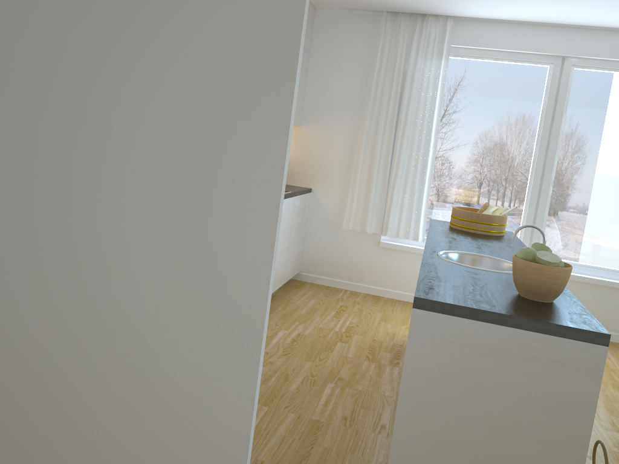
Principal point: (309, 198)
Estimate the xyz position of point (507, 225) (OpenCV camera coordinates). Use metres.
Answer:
(1.86, 0.26, 5.03)

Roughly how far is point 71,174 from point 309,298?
4004 mm

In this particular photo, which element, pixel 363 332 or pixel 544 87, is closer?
pixel 363 332

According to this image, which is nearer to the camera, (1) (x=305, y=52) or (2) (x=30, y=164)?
(2) (x=30, y=164)

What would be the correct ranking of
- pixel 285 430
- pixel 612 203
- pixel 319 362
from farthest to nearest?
pixel 612 203 > pixel 319 362 > pixel 285 430

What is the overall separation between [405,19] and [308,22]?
35.7 inches

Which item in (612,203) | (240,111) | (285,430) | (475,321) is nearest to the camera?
(240,111)

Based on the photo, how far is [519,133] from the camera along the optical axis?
4951mm

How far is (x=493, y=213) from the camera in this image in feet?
12.6

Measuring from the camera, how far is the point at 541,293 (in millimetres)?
1913

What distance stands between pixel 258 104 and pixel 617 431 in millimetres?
3214

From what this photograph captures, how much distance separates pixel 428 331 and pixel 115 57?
1297 mm

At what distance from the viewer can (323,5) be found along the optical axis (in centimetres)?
508

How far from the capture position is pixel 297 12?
0.90 metres

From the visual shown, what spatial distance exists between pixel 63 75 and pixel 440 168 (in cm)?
448

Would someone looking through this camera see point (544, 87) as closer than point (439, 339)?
No

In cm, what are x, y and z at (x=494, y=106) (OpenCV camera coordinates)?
(173, -86, 498)

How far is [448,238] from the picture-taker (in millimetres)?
3202

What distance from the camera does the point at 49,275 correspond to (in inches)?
41.6

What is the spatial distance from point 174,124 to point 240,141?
13cm

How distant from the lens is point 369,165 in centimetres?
515

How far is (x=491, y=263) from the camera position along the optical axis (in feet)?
8.93

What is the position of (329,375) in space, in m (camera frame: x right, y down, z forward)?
(0.13, 1.10, 3.31)
